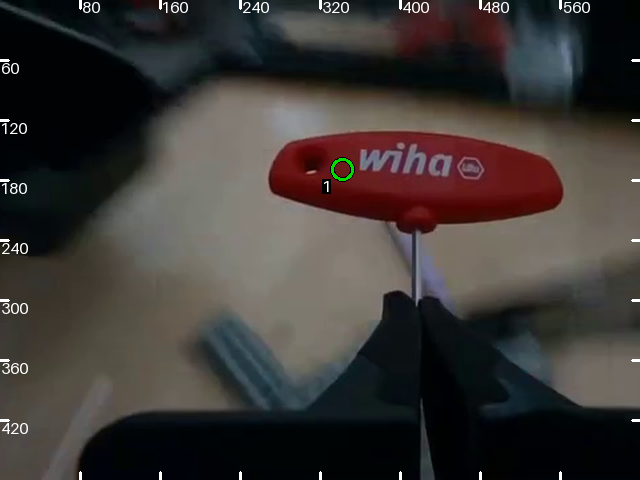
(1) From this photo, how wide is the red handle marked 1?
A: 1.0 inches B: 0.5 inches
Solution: A
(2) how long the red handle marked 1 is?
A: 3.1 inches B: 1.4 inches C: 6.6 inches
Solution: A
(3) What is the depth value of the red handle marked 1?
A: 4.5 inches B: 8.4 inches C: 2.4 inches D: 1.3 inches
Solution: A
